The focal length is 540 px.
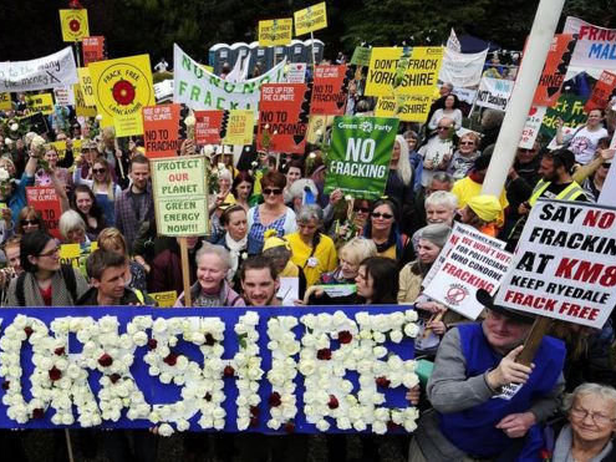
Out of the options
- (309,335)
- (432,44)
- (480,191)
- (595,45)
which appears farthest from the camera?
(432,44)

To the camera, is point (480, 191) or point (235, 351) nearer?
point (235, 351)

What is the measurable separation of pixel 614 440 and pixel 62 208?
231 inches

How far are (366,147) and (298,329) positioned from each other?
285cm

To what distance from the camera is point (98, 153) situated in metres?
8.39

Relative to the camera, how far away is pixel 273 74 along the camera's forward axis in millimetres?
8381

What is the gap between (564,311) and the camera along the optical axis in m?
2.56

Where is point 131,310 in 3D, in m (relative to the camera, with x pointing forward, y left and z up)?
(3.29, 1.10, -0.49)

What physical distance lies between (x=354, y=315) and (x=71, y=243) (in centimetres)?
316

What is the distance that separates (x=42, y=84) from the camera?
934 cm

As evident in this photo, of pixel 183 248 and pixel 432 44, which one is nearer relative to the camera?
pixel 183 248

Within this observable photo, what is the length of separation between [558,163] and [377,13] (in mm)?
30171

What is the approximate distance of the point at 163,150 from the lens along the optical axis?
21.7ft

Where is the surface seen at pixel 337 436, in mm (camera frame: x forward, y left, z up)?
(4413, -240, -1671)

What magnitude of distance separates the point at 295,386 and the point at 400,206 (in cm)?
373

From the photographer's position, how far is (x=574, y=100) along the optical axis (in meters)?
11.7

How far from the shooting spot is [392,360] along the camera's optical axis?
10.7 ft

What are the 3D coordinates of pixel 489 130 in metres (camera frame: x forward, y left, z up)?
(9.99, -3.28, 1.83)

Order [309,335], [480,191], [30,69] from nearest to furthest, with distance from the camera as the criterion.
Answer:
[309,335], [480,191], [30,69]

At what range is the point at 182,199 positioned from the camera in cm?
388

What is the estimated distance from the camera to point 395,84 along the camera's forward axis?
8.40 meters

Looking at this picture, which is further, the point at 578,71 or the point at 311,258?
the point at 578,71

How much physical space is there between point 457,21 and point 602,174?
2878 cm
